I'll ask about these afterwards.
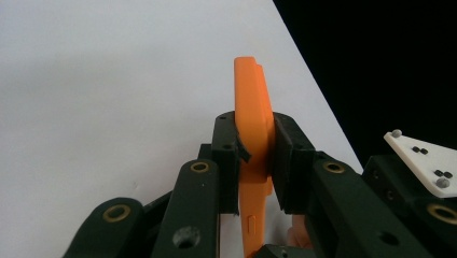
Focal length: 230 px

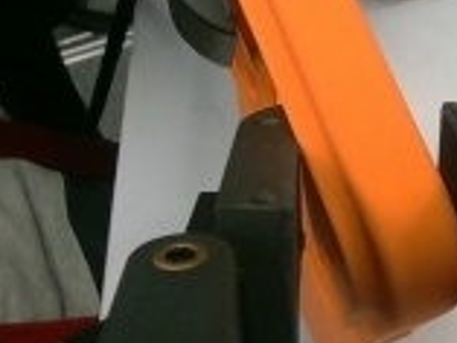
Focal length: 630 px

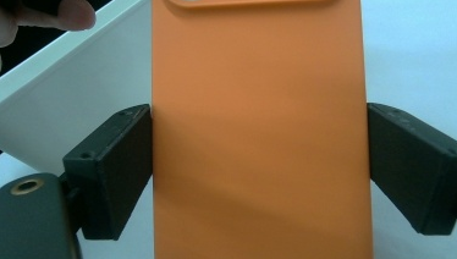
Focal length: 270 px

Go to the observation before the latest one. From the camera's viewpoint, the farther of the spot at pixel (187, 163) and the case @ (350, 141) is the spot at pixel (187, 163).
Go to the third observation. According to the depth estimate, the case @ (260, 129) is 8.8 centimetres from the camera.
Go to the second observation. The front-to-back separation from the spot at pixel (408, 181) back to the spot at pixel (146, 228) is 21.5 centimetres.
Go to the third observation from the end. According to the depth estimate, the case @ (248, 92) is 11.6 centimetres from the camera.
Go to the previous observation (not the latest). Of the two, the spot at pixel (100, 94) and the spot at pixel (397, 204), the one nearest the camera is the spot at pixel (397, 204).
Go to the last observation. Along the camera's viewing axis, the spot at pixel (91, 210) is 6.8 centimetres out.
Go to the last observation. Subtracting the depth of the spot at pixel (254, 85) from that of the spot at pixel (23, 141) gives 12.3 centimetres.
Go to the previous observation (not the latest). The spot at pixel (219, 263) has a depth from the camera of 7.2 centimetres.
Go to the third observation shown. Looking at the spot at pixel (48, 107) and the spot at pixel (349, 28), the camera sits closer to the spot at pixel (349, 28).
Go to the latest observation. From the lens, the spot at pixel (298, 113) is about 8.8 centimetres away.
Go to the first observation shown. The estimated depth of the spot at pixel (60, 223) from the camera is 15.2 centimetres.
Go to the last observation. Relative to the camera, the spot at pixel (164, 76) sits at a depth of 9.6 centimetres.
